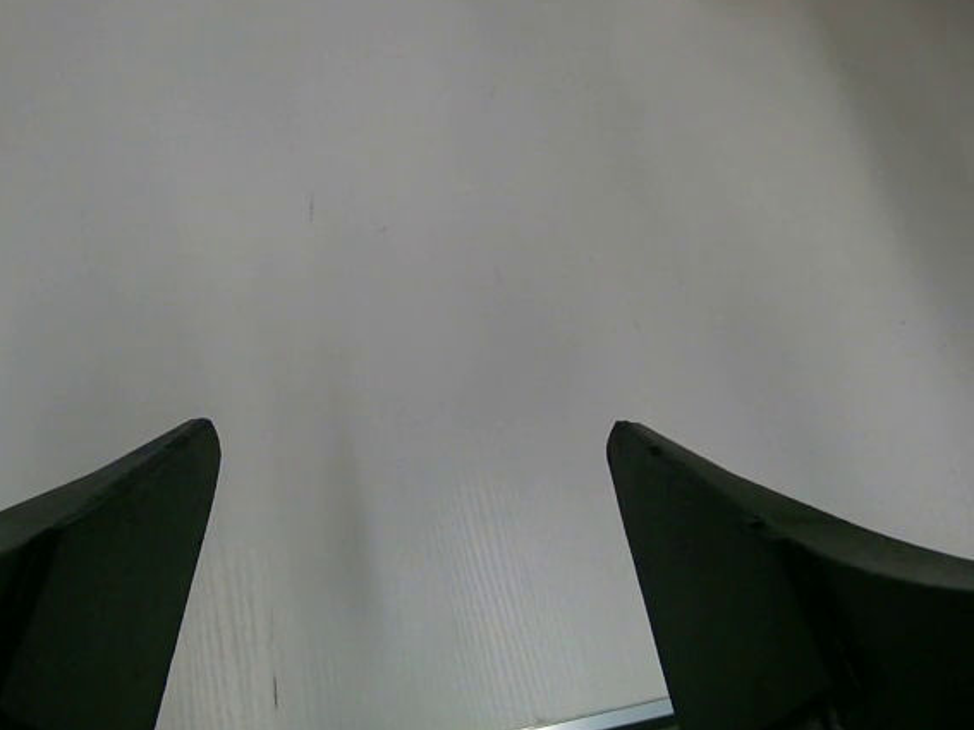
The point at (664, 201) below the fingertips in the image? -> No.
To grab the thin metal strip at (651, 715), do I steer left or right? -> Right, judging by the image.
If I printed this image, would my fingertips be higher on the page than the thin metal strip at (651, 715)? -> Yes.
